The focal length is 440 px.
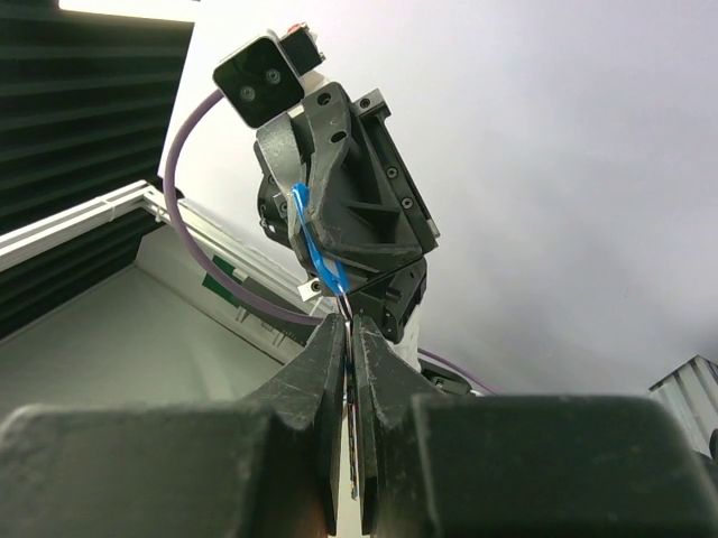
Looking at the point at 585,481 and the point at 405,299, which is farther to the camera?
the point at 405,299

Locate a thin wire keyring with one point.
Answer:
(343,304)

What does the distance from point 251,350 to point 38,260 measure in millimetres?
1501

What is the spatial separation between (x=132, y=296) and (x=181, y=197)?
2.851 meters

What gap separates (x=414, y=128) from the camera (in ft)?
2.050

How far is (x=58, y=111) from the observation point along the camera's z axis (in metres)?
2.026

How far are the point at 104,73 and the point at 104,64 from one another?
4.6 centimetres

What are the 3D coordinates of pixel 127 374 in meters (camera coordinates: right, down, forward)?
(-1.499, 0.703, 2.864)

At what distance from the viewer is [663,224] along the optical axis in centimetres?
58.5

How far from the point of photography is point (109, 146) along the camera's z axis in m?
2.468

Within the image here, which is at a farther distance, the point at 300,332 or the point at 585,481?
the point at 300,332

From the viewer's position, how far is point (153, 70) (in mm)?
2404

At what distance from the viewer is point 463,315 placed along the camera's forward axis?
74.2 centimetres

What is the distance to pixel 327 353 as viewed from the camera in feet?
0.343

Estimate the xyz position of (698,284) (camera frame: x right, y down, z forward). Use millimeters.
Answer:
(475, 23, 607)

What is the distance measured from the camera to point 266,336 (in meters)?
3.318

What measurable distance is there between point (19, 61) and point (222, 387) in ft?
7.090

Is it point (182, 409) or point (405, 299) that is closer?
point (182, 409)
